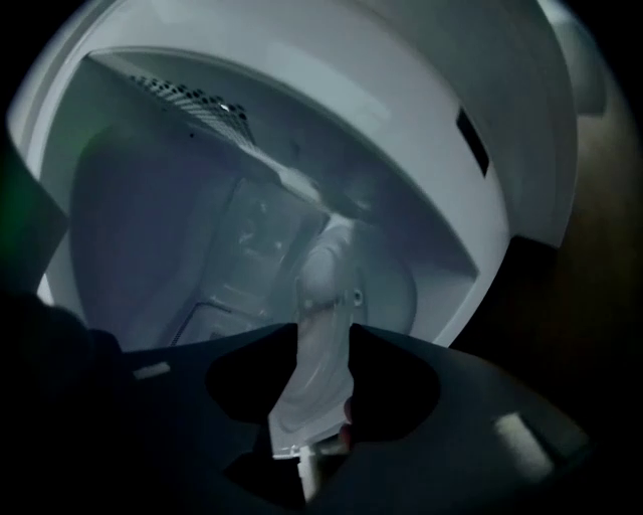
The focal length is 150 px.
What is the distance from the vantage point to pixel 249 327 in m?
0.281

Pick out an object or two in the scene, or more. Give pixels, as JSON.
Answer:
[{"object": "glass turntable plate", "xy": [338, 271]}]
